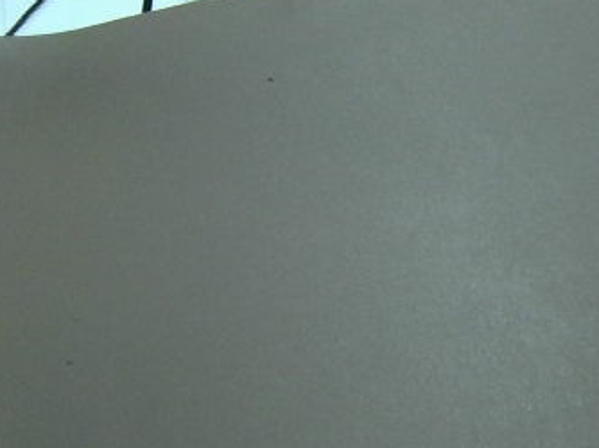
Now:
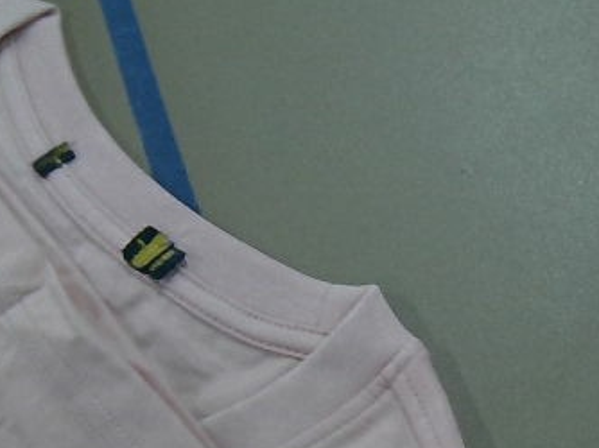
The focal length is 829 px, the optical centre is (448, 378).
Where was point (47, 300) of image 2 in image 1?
out of view
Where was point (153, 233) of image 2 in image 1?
out of view
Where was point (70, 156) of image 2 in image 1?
out of view
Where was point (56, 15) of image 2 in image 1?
out of view
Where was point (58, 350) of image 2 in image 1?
out of view
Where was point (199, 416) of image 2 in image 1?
out of view
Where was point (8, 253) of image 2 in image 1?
out of view
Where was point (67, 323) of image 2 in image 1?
out of view
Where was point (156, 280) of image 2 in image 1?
out of view
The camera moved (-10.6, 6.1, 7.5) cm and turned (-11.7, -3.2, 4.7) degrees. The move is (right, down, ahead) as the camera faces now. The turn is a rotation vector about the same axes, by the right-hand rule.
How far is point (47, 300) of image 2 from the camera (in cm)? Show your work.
In image 1: out of view, so can't triangulate
Estimated depth ≈ 23.4 cm
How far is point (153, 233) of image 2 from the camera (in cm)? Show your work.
In image 1: out of view, so can't triangulate
Estimated depth ≈ 23.4 cm
